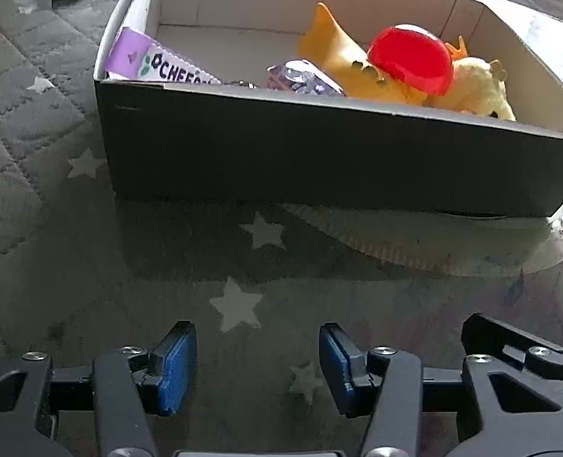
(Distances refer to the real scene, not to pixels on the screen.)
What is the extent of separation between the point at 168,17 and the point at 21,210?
19.8 cm

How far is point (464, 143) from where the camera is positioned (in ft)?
0.641

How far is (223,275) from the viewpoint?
7.78 inches

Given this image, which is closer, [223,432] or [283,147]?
[223,432]

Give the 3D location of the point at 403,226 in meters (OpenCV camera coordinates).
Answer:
(0.066, -0.001, 0.233)

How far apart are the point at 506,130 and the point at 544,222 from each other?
0.103 m

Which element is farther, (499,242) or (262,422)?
(499,242)

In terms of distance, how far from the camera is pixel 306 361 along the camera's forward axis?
178 millimetres

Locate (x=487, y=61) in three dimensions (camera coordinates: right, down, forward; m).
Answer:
(0.174, -0.139, 0.324)

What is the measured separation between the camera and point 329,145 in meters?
0.192

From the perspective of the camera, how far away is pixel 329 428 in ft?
0.528

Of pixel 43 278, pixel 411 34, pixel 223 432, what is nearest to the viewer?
pixel 223 432

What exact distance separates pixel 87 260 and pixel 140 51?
0.097m

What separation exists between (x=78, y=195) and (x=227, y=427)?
0.138 metres

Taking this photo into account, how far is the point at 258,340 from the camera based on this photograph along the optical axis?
0.181m

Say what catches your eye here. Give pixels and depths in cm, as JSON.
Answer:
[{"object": "yellow plush", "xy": [485, 85], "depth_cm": 24.4}, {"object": "small purple wrapper", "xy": [304, 79], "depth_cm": 22.2}, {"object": "orange toy", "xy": [331, 46], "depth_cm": 25.3}, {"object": "purple packet", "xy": [161, 64], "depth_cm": 17.6}, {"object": "red dome-shaped toy", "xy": [412, 58], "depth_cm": 22.9}, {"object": "dark cardboard box", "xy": [339, 159], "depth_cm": 20.0}]

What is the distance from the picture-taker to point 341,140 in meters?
0.190

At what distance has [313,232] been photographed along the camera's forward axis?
220mm
